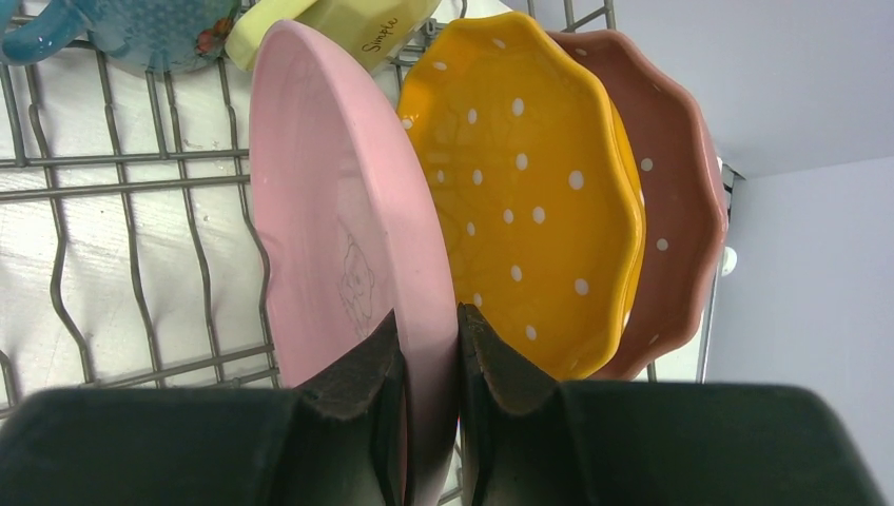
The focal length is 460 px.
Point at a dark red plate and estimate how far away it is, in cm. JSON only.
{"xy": [676, 211], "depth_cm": 19.8}
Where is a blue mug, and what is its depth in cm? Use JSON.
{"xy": [157, 32], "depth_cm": 20.5}
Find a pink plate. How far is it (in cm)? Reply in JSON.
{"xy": [337, 211], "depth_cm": 20.3}
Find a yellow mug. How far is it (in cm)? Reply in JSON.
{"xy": [337, 27], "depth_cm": 22.9}
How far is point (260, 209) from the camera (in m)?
0.248
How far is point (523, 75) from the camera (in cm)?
20.2
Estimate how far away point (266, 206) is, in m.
0.246
